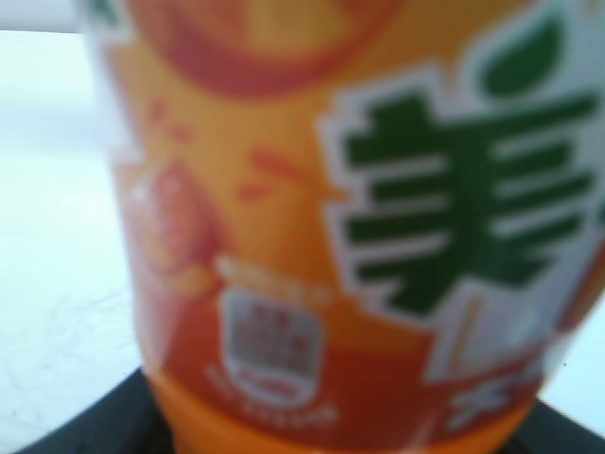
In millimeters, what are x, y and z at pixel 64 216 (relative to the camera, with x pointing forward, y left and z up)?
(260, 132, -3)

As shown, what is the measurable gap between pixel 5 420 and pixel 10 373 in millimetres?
21

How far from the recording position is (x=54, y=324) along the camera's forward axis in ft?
0.646

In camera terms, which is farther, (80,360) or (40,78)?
(40,78)

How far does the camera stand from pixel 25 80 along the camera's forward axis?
41.0 cm

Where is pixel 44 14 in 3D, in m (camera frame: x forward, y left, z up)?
(0.549, 0.302, 0.231)

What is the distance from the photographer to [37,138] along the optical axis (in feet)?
1.081

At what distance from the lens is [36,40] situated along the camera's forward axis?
0.504m

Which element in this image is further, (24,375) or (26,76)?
(26,76)

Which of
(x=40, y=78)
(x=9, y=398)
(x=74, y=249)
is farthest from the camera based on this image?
(x=40, y=78)

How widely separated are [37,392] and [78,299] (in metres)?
0.047

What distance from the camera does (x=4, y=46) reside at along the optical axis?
47.9 cm

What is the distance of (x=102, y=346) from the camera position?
188 millimetres

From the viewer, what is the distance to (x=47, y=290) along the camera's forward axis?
213mm

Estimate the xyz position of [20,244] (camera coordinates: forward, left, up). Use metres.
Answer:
(0.239, 0.144, -0.017)

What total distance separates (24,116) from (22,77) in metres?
0.085

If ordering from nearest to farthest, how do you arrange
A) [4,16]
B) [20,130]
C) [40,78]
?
[20,130] < [40,78] < [4,16]

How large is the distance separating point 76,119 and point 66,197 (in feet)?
0.352

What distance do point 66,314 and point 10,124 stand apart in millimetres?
211

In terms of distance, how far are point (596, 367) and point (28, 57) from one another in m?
0.517

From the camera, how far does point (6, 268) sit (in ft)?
0.736

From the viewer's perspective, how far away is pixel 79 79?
41.7cm

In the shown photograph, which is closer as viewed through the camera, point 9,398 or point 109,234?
point 9,398
